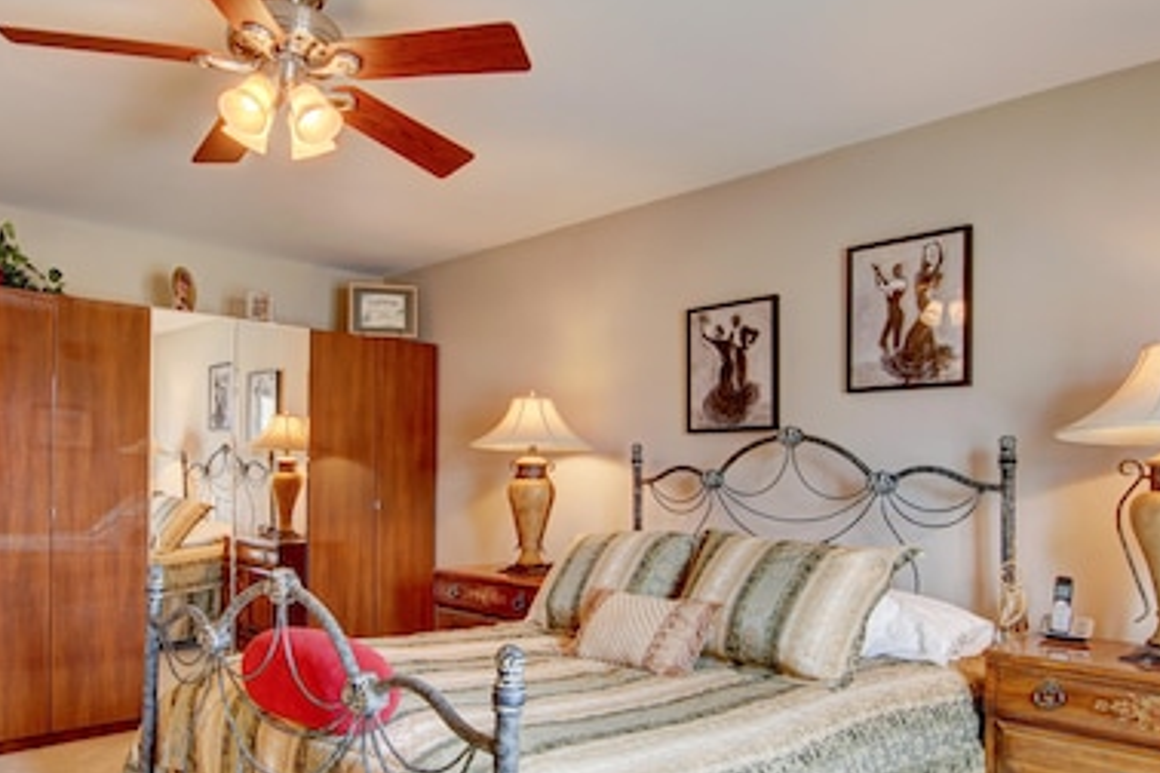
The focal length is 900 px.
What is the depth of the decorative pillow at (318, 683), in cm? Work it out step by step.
Edges: (242, 654), (396, 708)
Actual size ~ 36.0 cm
Size in pixels = sqrt((396 - 242)**2 + (708 - 654)**2) = 163 px
Depth = focal length * actual size / size in pixels = 900 * 36.0 / 163 = 198.8 cm
